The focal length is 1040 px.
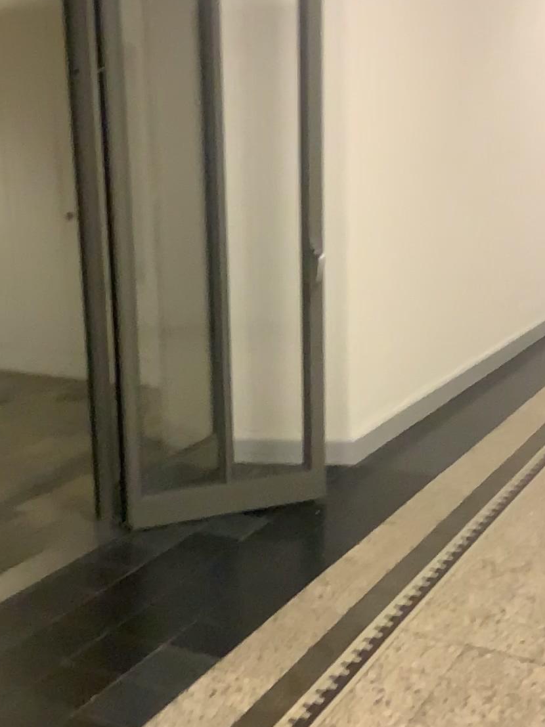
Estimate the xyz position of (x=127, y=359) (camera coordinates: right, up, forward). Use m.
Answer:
(-0.60, 0.01, 4.31)

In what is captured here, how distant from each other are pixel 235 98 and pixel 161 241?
29.4 inches

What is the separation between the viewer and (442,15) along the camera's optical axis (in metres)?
4.97

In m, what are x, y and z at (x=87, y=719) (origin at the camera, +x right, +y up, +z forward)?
(-0.47, -0.91, 2.68)

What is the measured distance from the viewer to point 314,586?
3.43 meters

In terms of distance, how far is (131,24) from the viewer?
455 cm

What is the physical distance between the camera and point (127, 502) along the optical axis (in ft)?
13.1

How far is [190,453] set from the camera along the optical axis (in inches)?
173

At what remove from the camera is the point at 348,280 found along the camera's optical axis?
14.9ft

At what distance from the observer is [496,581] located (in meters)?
3.45

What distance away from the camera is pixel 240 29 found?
4.38 m

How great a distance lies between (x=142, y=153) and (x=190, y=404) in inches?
45.5

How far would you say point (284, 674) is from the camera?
9.41 feet

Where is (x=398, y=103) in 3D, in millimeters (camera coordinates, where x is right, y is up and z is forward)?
(570, 1180, 4725)

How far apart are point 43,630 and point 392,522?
1.42 metres
